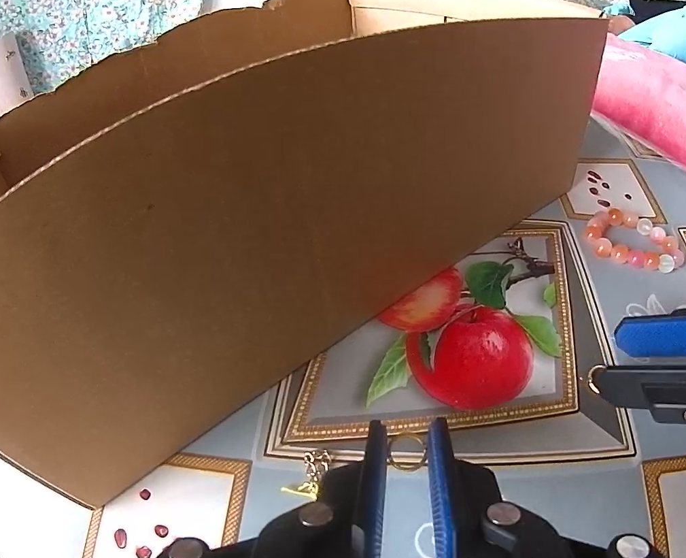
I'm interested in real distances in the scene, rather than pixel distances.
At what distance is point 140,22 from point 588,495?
7.067ft

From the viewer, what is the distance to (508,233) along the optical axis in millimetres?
204

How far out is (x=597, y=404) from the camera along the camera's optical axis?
13.1 cm

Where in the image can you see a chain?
[315,471]

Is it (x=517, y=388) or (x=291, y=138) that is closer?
(x=291, y=138)

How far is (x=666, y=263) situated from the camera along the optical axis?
16.8 centimetres

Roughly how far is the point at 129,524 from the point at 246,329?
0.295 ft

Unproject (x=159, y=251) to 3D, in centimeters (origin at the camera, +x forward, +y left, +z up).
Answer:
(9.6, 4.5, 0.8)

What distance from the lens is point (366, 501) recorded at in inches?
3.09

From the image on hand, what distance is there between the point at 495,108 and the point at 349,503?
0.139 metres

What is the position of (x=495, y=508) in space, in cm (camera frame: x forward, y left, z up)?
(7.1, -3.0, -4.6)

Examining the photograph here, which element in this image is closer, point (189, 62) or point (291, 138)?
point (291, 138)

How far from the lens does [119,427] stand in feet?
0.381

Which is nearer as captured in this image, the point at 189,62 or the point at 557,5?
the point at 557,5

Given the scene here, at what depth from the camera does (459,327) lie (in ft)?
0.546

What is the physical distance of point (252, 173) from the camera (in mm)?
101

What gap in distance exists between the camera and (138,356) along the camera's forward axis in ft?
0.355

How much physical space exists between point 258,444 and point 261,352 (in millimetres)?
34
